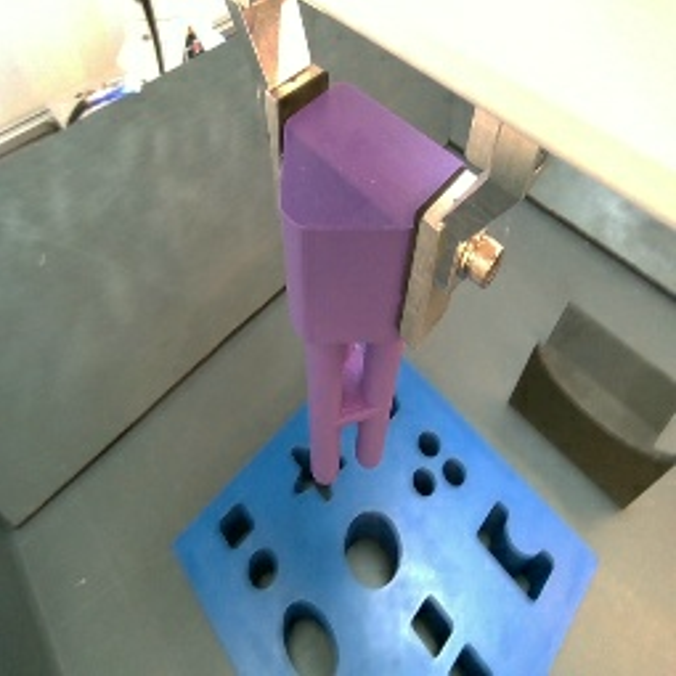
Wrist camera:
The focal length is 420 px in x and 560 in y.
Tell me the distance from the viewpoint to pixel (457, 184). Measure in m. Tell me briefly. About 0.129 m from the camera.
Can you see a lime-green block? nope
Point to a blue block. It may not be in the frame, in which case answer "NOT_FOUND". (422, 568)
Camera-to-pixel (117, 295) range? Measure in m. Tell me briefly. Depth: 0.359 m.
